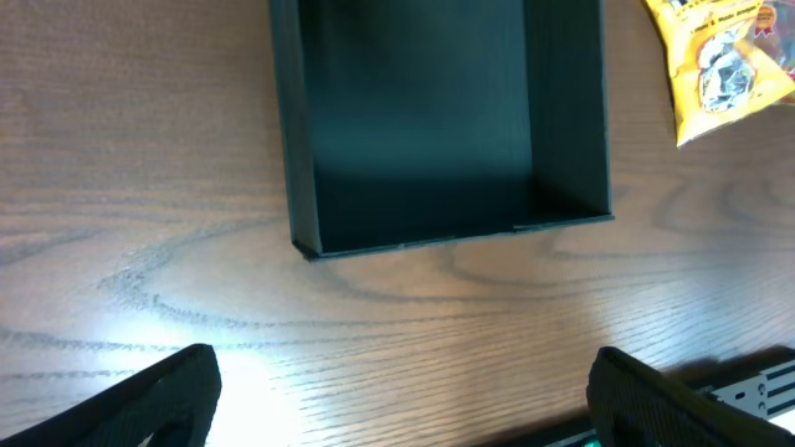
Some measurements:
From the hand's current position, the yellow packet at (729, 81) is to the right.
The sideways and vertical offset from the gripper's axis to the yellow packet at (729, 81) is 29.8 cm right and 2.9 cm up.
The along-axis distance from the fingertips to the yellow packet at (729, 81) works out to 31.2 cm.
